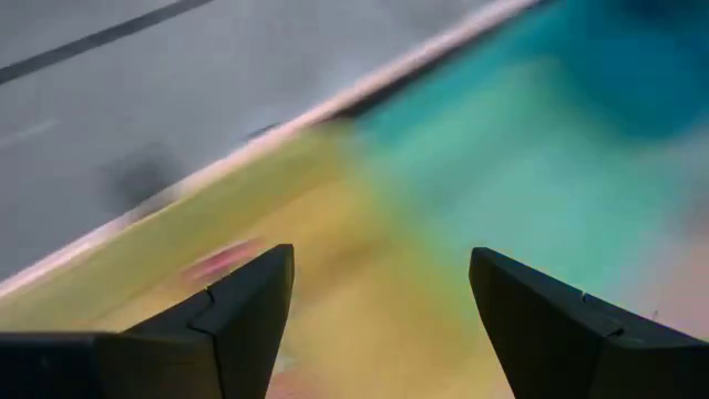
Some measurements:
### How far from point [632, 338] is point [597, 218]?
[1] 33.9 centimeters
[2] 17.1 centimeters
1

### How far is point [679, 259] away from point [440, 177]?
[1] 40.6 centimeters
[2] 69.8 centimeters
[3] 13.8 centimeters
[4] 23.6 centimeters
4

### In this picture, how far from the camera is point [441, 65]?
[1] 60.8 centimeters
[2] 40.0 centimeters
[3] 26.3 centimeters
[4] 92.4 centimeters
2

